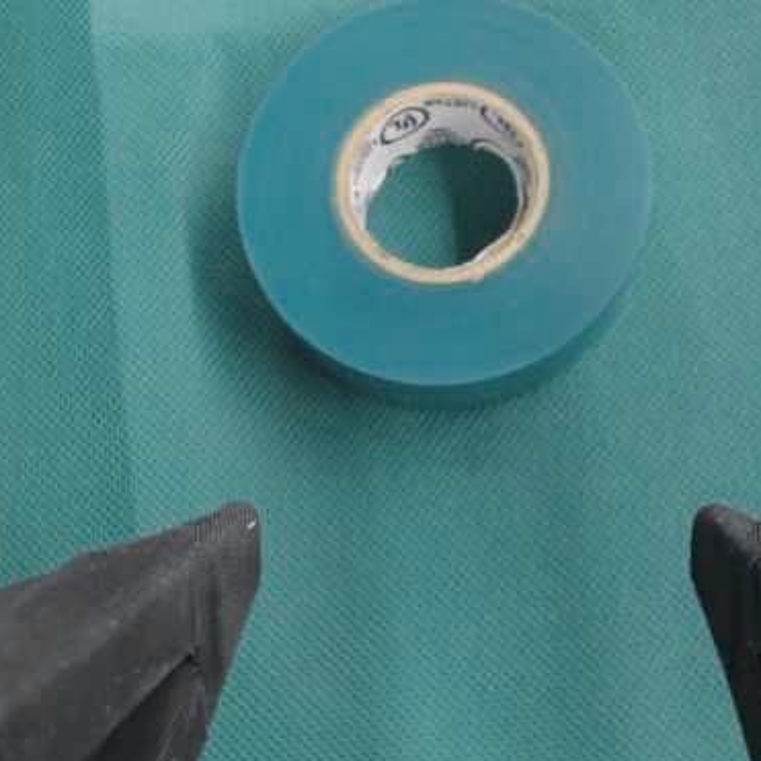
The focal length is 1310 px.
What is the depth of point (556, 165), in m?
0.226
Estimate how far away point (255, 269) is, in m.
0.225
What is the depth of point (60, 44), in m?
0.257
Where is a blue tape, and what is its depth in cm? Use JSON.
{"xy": [481, 339], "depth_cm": 22.1}
